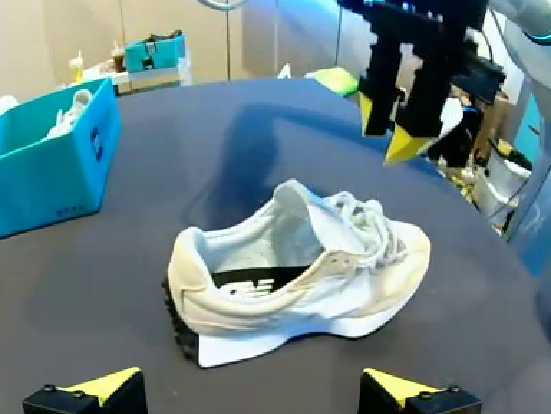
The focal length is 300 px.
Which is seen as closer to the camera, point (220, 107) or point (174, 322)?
point (174, 322)

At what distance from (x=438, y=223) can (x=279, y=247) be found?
0.301 metres

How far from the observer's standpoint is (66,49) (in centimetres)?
180.4

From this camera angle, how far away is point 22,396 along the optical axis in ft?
0.592

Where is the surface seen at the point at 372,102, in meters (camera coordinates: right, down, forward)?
(0.075, -0.082, 0.218)

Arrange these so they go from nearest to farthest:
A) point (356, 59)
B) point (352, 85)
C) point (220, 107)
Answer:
1. point (220, 107)
2. point (352, 85)
3. point (356, 59)

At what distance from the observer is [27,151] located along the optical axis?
306 mm

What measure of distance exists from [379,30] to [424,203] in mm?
365

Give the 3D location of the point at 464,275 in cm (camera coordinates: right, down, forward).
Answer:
(26.4, 8.2, 35.5)

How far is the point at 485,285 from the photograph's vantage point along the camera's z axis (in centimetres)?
34.4

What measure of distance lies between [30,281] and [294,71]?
219.6 centimetres

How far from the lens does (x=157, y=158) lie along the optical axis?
53.9 cm

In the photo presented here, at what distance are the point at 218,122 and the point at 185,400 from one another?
588 millimetres

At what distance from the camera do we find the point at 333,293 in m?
0.232

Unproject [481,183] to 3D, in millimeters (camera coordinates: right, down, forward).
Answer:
(1511, -240, 1865)

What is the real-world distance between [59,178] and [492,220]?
7.526ft

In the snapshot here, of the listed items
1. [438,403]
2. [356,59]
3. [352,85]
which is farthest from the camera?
[356,59]

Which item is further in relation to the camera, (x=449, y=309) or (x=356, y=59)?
(x=356, y=59)

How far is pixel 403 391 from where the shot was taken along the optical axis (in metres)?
0.077

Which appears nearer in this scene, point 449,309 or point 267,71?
point 449,309

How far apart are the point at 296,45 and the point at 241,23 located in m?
0.437

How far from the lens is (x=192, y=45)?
2047 mm

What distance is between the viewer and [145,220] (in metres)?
0.400
